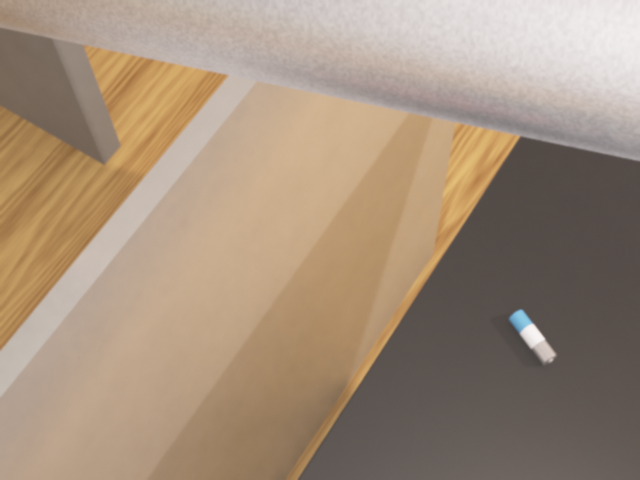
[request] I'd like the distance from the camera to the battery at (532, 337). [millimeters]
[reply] Roughly 857 millimeters.
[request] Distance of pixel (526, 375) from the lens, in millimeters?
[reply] It's roughly 856 millimeters from the lens.
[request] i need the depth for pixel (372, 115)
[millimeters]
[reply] Looks like 999 millimeters.
